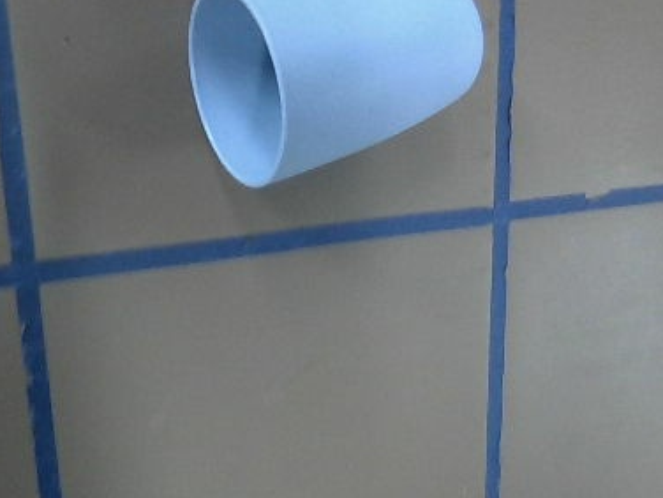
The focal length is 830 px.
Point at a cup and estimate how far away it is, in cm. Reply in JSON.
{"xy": [314, 66], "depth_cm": 29.6}
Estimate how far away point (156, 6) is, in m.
0.342
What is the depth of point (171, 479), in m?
0.394
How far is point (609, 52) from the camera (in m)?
0.426
